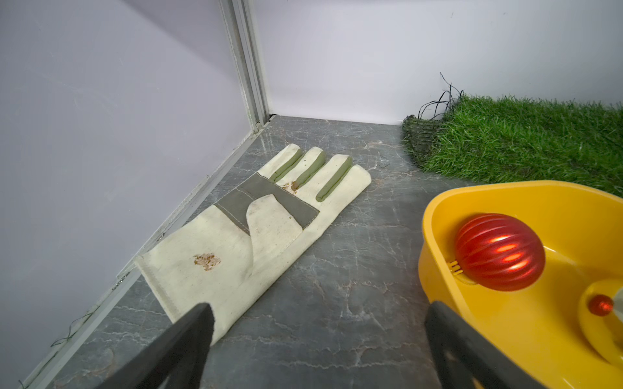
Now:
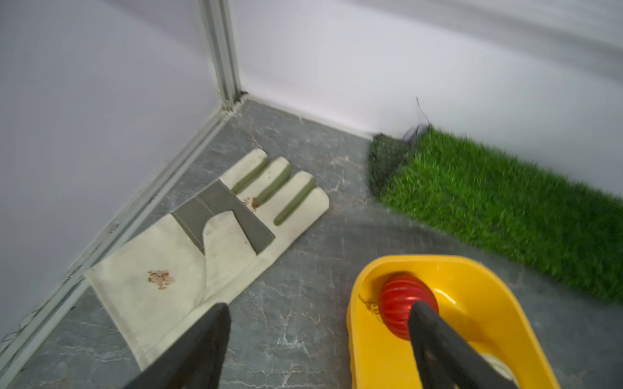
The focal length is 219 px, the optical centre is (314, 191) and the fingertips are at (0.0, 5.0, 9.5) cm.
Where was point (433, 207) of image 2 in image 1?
[491, 155]
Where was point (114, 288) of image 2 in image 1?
[161, 272]
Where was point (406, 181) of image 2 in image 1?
[451, 135]
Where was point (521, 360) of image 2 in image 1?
out of view
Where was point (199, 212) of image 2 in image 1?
[240, 200]
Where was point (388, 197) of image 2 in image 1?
[435, 158]
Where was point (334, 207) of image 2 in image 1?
[377, 182]
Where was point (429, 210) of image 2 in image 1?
[487, 160]
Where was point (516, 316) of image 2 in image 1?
out of view
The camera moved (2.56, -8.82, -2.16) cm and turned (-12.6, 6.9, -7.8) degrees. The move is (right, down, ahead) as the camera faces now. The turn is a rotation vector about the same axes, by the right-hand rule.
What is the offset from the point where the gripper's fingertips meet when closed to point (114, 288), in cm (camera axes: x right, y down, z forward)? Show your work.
Same point in image 1: (161, 272)
Lens distortion: small
With the camera's turn undone = (161, 272) rotated by (12.6, -6.9, 7.8) degrees = (120, 202)
Shift in y = 202 - 288 = -86 px
Pixels from centre = 202 - 191 = 11 px
Depth = (focal length * move down - pixels from centre * move ahead) / shift = (219 * (-8.82) - 11 * (-2.16)) / (-86) = (-1931.58 - (-23.76)) / (-86) = -1907.82 / (-86) = 22.2 cm
Right of the camera ≈ -20.4 cm
Down from the camera ≈ 9.3 cm
From the fingertips = (right, down, depth) - fingertips = (-20.4, 9.3, 22.2) - (0.0, 5.0, 9.5) = (-20.4, 4.3, 12.7) cm
Between the fingers? no
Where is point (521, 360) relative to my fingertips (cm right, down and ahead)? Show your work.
Same point in image 1: out of view, so can't triangulate
Estimated depth ≈ 20.3 cm
Right of the camera ≈ 19.3 cm
Down from the camera ≈ 14.8 cm
From the fingertips = (right, down, depth) - fingertips = (19.3, 14.8, 20.3) - (0.0, 5.0, 9.5) = (19.3, 9.8, 10.8) cm
Between the fingers? no
